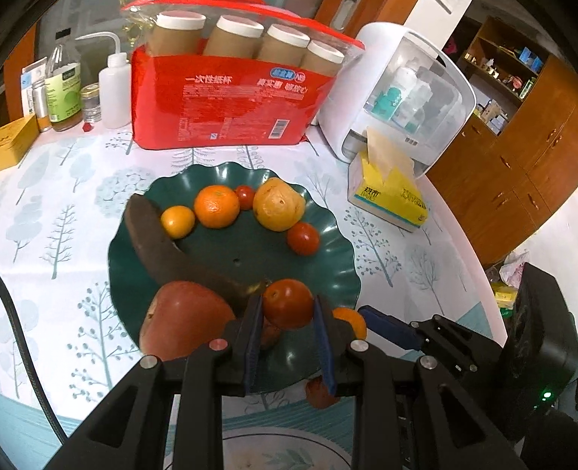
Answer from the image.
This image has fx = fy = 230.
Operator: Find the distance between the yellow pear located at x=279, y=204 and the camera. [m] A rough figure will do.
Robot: 0.22 meters
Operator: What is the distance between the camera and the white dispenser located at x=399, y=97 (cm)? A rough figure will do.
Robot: 37 centimeters
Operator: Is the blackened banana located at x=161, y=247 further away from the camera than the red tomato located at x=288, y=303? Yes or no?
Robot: Yes
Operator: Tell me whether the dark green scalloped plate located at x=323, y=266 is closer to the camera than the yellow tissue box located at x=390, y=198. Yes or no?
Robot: Yes
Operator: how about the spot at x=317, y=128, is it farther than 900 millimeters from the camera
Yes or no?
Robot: No
